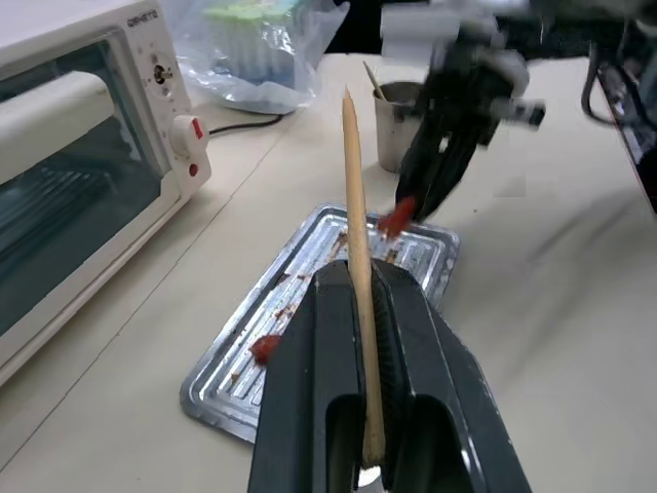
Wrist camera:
**Need to know how much deeper pixel 307,15 is than the grey cup located at 395,127.**
23.2 centimetres

**Give me the direct distance from pixel 307,15 to the grey cup located at 395,127.**
35.8 centimetres

**How distant is pixel 591,42 from the skewer located at 354,185?**
24.0 centimetres

**Determine whether the skewer located at 354,185 is positioned at a distance of less than 23 centimetres from the camera.**
Yes

